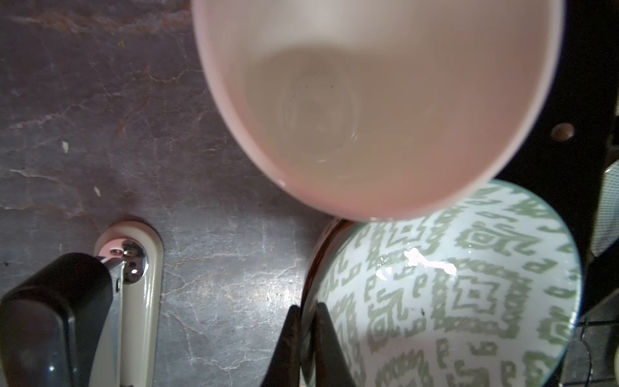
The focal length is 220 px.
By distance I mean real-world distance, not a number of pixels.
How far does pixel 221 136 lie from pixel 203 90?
28 mm

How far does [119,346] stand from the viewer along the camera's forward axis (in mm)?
127

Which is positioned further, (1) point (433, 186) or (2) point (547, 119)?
(2) point (547, 119)

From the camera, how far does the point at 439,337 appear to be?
0.13 meters

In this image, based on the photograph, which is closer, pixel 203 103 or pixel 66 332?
pixel 66 332

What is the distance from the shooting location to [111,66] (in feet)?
0.42

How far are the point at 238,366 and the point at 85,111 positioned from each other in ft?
0.62

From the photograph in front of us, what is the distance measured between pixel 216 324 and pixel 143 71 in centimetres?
16.2

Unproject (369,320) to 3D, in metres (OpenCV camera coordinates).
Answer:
(0.040, 0.077, 0.140)

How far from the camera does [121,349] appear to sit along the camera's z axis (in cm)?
13.9

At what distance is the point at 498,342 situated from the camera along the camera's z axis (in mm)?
117

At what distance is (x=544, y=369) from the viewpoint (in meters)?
0.10

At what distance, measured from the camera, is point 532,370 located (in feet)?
0.35

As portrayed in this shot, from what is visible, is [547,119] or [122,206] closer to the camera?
[547,119]

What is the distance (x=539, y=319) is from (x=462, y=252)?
0.04 meters

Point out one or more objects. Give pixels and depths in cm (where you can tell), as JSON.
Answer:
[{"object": "green-patterned bowl", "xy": [452, 294], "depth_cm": 13.5}, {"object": "smooth cream mug", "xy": [368, 100]}]

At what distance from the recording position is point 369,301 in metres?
0.14

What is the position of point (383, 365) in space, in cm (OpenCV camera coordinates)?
(4.5, 9.5, 12.8)
